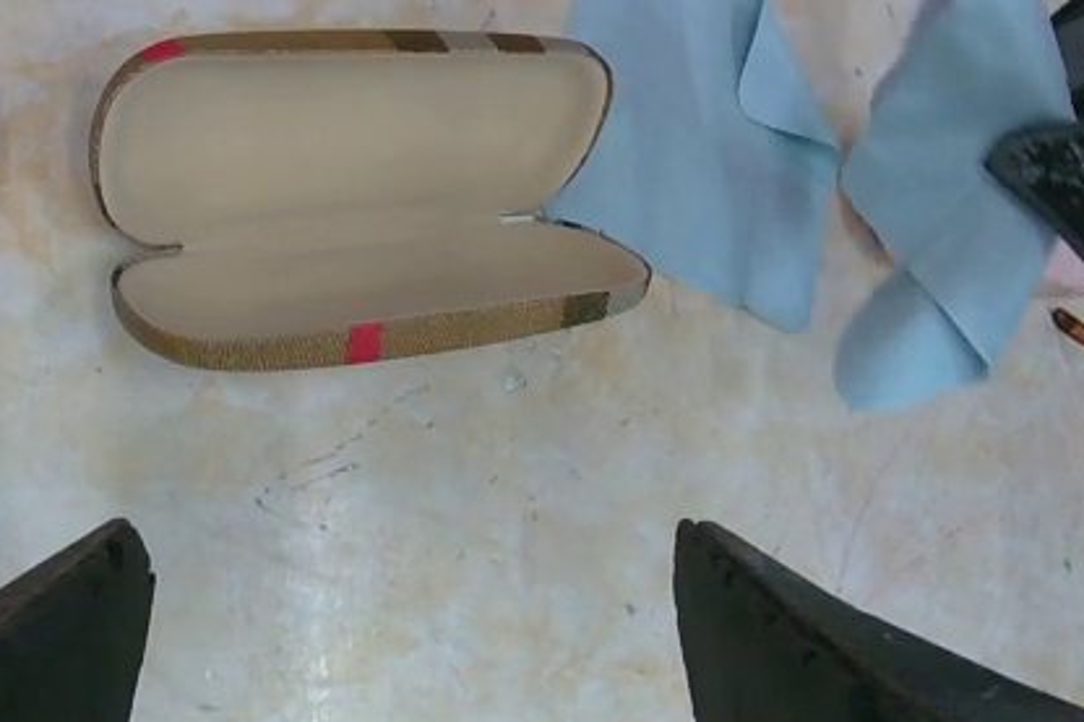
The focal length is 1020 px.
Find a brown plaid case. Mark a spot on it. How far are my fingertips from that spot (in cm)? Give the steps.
Where the fingertips would meet: pixel (413, 550), depth ≈ 14.9 cm
Brown plaid case: pixel (332, 194), depth ≈ 30.3 cm
Forward = object depth − fingertip depth = 30.3 − 14.9 = 15.4 cm
Right of the fingertips ≈ -2.3 cm
Down from the fingertips ≈ -8.6 cm
Total distance = √(forward² + right² + down²) = √(15.4² + (-2.3)² + (-8.6)²) = 17.8 cm
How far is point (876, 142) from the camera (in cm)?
31.3
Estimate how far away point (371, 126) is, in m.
0.286
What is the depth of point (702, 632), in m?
0.134
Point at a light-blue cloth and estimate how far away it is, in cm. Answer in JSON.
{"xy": [715, 157], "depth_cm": 39.3}
